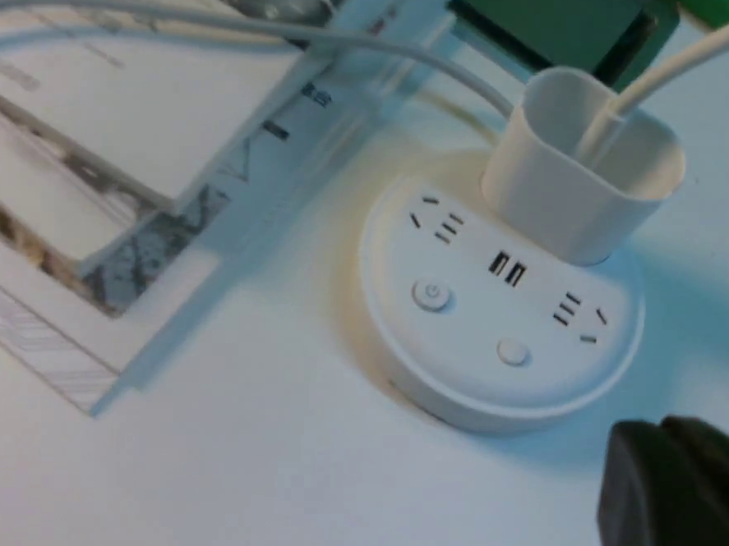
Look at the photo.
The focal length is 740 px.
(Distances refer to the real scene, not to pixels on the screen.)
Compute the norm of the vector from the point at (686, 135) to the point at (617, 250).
0.126 meters

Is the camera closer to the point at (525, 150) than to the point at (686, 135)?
yes

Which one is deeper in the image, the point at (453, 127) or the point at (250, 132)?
the point at (453, 127)

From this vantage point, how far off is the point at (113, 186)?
0.322 meters

